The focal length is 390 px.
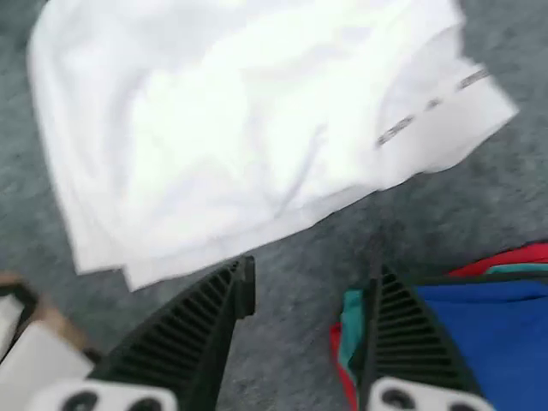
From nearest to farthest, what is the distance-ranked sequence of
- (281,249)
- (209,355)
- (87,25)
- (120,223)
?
(209,355) → (87,25) → (120,223) → (281,249)

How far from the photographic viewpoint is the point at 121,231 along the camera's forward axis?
7.97 inches

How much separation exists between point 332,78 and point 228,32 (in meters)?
0.057

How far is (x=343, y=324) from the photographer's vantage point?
22.6 centimetres

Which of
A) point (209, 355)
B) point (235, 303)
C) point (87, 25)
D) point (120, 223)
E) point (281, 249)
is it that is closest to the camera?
point (209, 355)

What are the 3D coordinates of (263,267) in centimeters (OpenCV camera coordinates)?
(-1.1, 3.6, 22.5)

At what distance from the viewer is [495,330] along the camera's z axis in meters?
0.188

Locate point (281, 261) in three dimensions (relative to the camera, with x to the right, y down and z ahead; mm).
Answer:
(-1, 33, 226)

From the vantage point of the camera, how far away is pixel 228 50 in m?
0.186

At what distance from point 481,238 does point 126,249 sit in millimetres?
215

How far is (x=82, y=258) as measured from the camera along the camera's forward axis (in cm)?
20.2

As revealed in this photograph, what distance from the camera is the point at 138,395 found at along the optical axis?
7.2 centimetres

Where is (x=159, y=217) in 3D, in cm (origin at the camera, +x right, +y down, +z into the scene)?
(-6.5, 0.6, 20.4)

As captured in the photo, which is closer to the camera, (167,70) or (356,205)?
(167,70)

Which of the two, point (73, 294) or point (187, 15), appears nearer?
point (187, 15)

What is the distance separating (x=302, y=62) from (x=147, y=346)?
15.4 cm

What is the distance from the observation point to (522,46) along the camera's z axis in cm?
21.4

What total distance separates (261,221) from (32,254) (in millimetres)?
118

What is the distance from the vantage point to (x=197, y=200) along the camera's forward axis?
205 mm

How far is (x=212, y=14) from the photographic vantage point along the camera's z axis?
181 mm

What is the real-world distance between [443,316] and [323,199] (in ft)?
0.278

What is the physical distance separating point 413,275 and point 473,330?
6.3 centimetres

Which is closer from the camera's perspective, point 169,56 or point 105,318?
point 169,56
